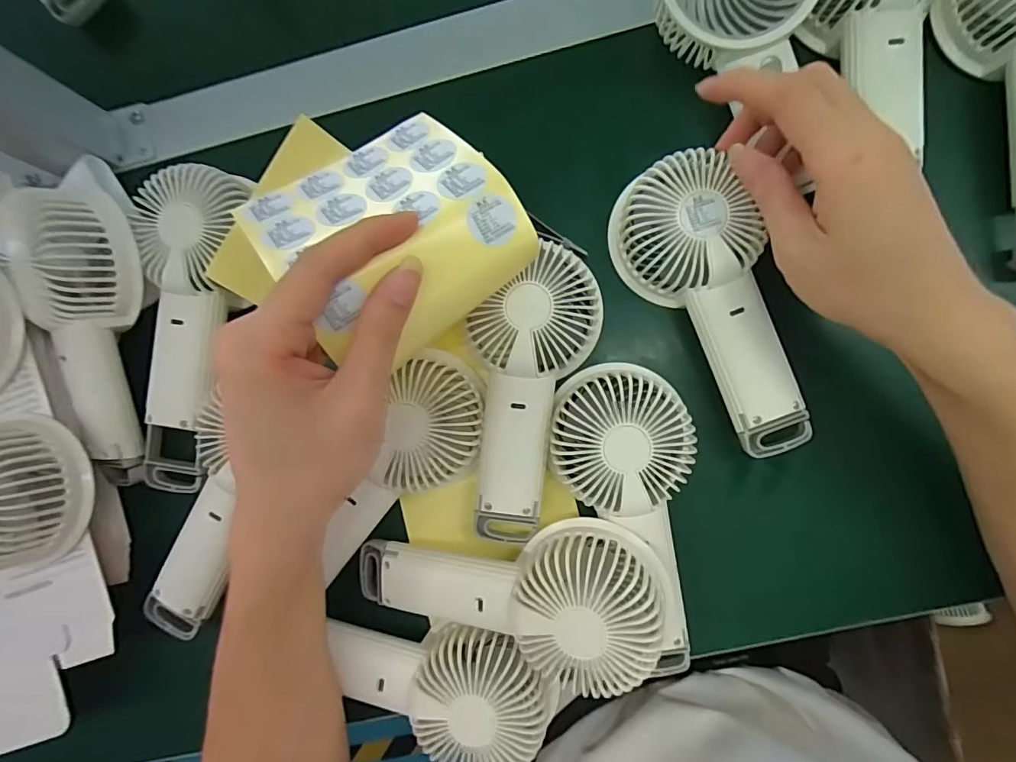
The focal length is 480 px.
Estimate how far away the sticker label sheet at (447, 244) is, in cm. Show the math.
Endpoints: (317, 342), (513, 192)
Real size ≈ 11.6 cm
Apparent size = √((513 − 317)² + (342 − 192)²) = 247 px
Distance = focal length × real size / apparent size = 480 × 11.6 / 247 = 22.5 cm
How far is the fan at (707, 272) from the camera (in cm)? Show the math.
Endpoints: (640, 172), (812, 436)
Real size ≈ 18.6 cm
Apparent size = √((812 − 640)² + (436 − 172)²) = 315 px
Distance = focal length × real size / apparent size = 480 × 18.6 / 315 = 28.3 cm
